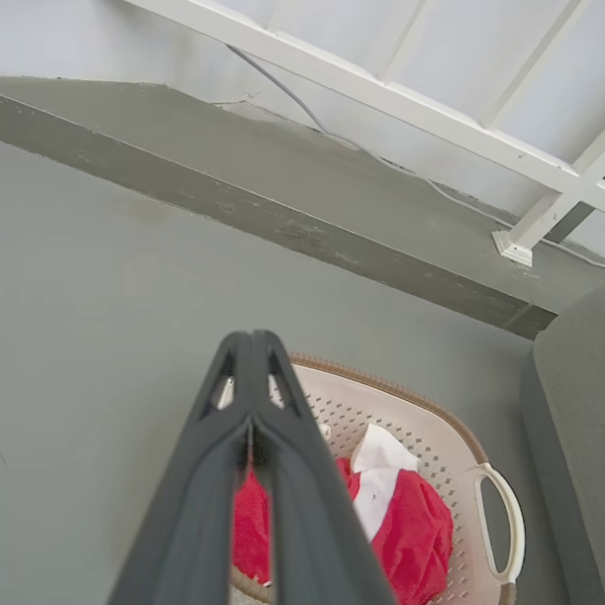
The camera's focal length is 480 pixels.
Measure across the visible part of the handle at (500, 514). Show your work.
Actual span ≈ 9.9 cm
Edges: (492, 467), (512, 582)
Span in pixels = sqrt((512 - 492)^2 + (582 - 467)^2) = 117 px
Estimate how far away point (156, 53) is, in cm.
83.9
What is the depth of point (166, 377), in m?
0.573
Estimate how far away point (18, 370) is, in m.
0.517
